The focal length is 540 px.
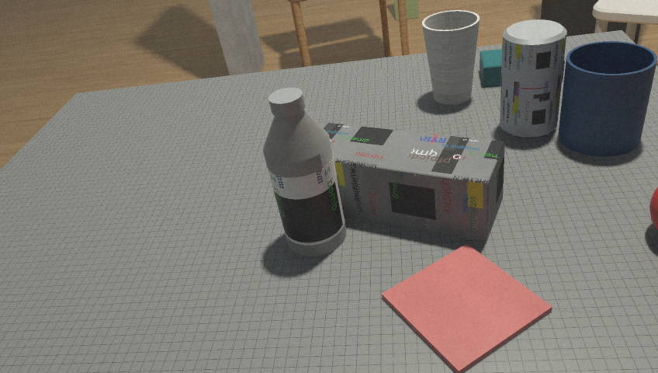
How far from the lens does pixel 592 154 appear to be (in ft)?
1.94

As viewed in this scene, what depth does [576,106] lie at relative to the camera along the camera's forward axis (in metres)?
0.58

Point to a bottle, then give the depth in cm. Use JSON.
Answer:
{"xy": [303, 176], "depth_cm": 47.7}

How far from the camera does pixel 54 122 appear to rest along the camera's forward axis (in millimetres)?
892

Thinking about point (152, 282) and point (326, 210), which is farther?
point (152, 282)

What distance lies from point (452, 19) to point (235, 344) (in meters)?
0.51

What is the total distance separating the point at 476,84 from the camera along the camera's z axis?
769mm

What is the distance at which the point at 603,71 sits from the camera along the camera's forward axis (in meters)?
0.61

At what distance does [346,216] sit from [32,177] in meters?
0.47

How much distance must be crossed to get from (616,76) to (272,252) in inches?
15.12

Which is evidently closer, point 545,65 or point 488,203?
point 488,203

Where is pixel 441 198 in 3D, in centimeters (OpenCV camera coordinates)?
(10.5, 1.1, 50.3)

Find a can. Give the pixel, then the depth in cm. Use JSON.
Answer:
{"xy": [531, 78], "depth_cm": 59.0}

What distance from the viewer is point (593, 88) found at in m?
0.55

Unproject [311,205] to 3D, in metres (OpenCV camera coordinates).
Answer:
(-0.016, 0.017, 0.496)

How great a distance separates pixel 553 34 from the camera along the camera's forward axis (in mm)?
572

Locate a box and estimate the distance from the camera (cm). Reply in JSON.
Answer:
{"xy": [419, 179], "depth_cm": 50.1}

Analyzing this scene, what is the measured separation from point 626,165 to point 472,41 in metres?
0.23

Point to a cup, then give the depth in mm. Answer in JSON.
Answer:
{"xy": [451, 54], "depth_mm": 682}

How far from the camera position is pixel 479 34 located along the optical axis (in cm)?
251.1

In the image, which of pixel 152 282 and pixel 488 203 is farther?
pixel 152 282
